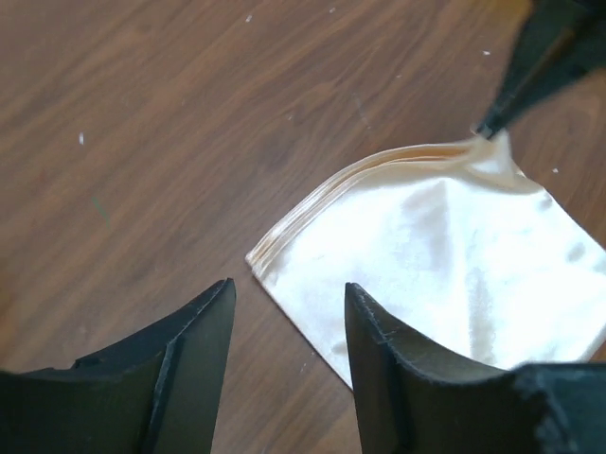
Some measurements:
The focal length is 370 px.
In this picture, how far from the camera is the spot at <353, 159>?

32.8 cm

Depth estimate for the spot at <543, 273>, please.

32.0 cm

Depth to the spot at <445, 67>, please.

37.0 cm

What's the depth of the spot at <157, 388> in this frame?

7.1 cm

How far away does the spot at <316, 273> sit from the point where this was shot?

29.4 cm

